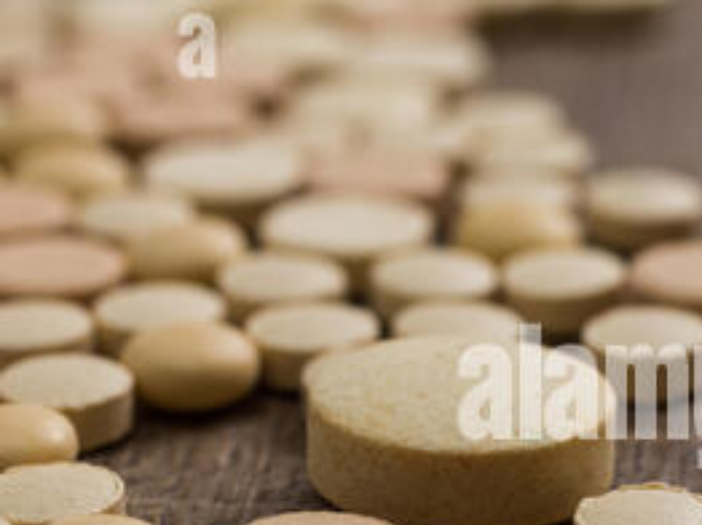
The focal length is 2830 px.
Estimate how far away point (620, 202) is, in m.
0.158
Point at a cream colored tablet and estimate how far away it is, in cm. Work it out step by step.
Location: (456, 435)
Endpoints: (309, 427), (612, 443)
Apparent span = √((612 - 309)² + (443 - 427)²) = 303 px
Actual span ≈ 1.3 cm
Depth = focal length · actual span / apparent span = 2830 · 1.3 / 303 = 12.1 cm
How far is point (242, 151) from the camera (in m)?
0.163
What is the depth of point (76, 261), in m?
0.146
